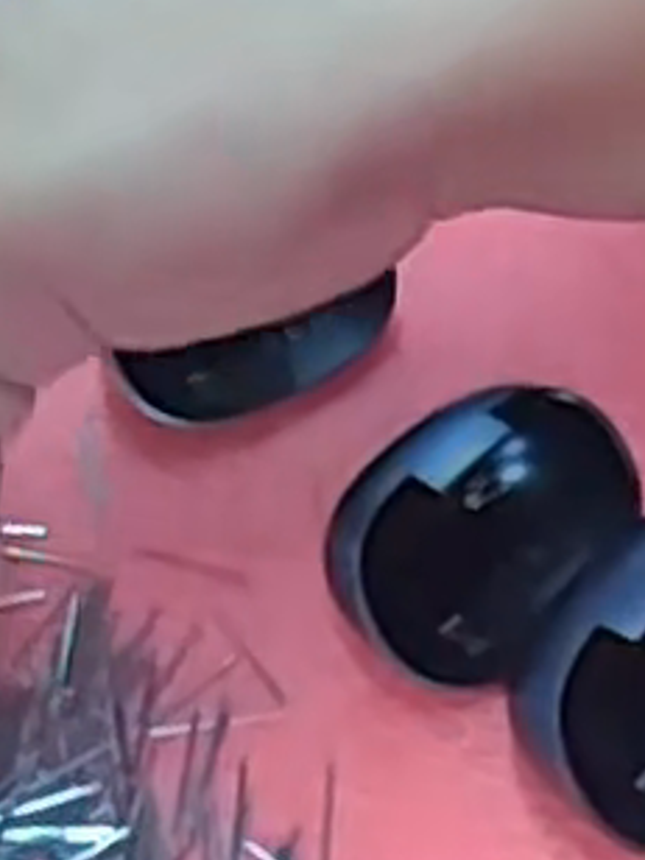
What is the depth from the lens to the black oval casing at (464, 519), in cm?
32.1
